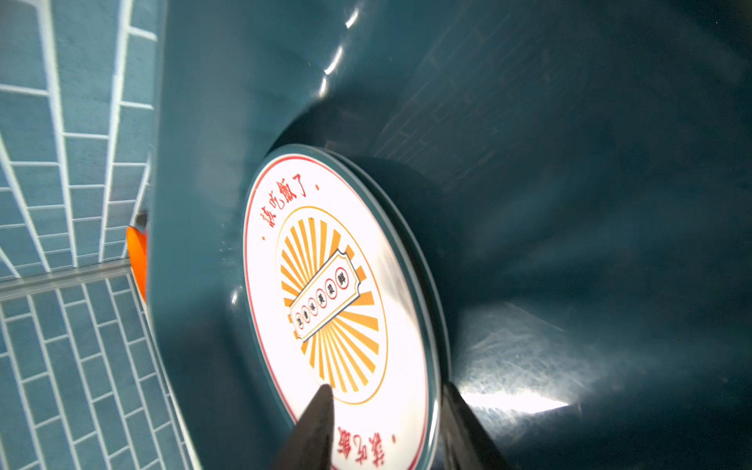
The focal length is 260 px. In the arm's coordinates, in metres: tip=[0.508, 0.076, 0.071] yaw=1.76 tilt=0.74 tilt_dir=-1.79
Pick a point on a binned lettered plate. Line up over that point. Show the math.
Binned lettered plate: at (340, 315)
Going straight down, the gripper lands at: (409, 368)
Offset right in the picture ≈ -0.053 m
Offset up in the picture ≈ 0.003 m
Picture right, in the arm's axes = (cos(yaw), sin(yaw)) = (cos(1.76), sin(1.76)) = (-0.188, 0.982)
Picture up, in the arm's axes = (-sin(yaw), cos(yaw)) = (-0.982, -0.188)
Move = offset right × picture right + offset up × picture up = -0.053 × (-0.188, 0.982) + 0.003 × (-0.982, -0.188) = (0.007, -0.053) m
Target = tip + move = (0.508, 0.076) + (0.007, -0.053) = (0.515, 0.023) m
Length of the move = √(0.007² + (-0.053)²) = 0.053 m
Already lined up (within 0.02 m)? 0.053 ≥ 0.02, so no
